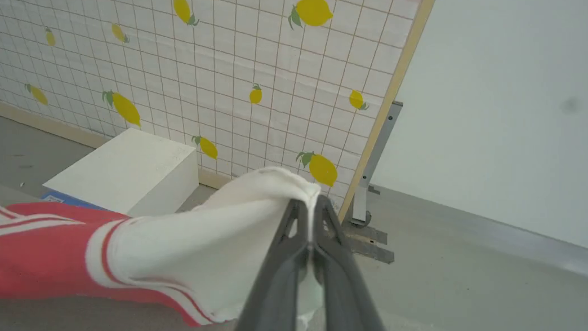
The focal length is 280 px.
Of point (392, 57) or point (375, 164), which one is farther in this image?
point (375, 164)

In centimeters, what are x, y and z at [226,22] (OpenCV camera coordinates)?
(-14.4, -30.5, 60.5)

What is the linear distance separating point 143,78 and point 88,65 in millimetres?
173

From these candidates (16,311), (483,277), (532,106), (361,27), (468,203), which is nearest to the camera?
(16,311)

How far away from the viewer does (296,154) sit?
74.4 centimetres

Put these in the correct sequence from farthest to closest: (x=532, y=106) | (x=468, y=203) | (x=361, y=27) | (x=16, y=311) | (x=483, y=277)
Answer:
(x=468, y=203) → (x=483, y=277) → (x=532, y=106) → (x=361, y=27) → (x=16, y=311)

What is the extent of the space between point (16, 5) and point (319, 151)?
35.11 inches

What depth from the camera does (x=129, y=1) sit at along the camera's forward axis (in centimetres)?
63.6

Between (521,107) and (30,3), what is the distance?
4.248 ft

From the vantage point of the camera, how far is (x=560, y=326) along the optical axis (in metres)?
0.721

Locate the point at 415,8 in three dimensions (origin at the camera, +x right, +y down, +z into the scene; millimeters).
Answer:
(219, -283, 499)

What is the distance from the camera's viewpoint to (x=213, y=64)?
2.187ft

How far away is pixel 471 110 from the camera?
73.8cm

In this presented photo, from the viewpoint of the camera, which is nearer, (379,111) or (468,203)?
(379,111)

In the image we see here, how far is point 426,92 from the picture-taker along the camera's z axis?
74.5cm

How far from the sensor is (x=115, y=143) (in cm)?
79.2

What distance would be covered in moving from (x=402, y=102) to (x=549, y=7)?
1.186 ft

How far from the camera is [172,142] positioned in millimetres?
836

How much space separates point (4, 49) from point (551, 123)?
1.570m

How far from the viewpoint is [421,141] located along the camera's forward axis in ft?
2.704

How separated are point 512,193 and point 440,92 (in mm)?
416

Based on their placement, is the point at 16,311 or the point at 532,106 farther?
the point at 532,106

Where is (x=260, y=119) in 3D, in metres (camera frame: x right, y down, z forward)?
(-0.084, -0.117, 0.714)
